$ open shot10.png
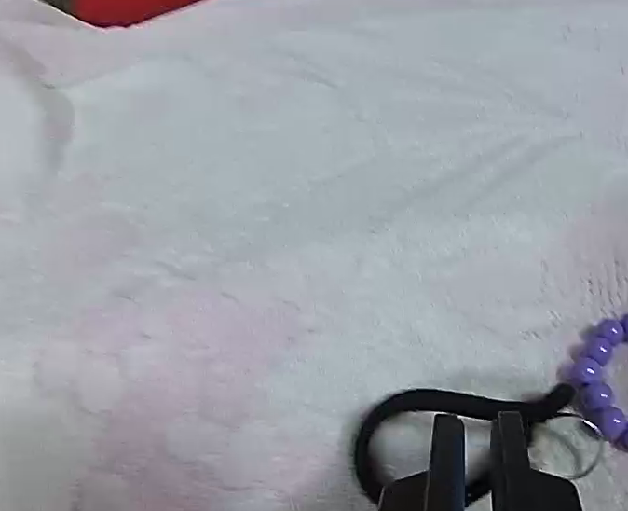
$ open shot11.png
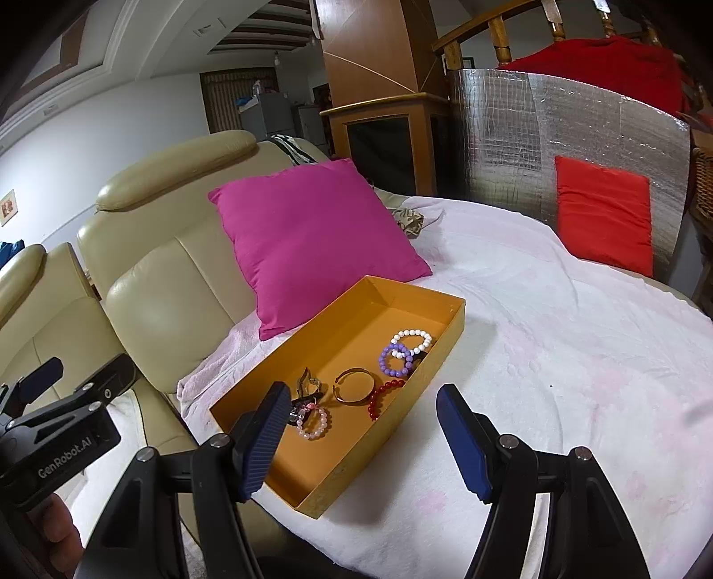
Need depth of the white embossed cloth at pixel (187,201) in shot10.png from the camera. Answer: 24.9 cm
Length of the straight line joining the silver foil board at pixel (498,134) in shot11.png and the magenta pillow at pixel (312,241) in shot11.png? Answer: 87.5 cm
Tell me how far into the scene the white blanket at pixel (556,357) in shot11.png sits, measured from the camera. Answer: 34.8 cm
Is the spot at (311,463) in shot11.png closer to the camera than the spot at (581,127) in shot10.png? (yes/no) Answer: no
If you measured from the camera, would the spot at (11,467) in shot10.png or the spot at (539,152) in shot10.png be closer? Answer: the spot at (11,467) in shot10.png
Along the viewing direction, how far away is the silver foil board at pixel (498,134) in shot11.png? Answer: 78.1 cm
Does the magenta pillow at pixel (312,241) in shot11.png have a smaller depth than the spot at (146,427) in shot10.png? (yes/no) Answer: no
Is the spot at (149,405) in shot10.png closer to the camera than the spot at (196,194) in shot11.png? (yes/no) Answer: yes
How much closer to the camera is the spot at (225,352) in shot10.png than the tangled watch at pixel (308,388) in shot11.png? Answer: 20.9 cm
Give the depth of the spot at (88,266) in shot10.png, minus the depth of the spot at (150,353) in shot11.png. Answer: -21.4 cm
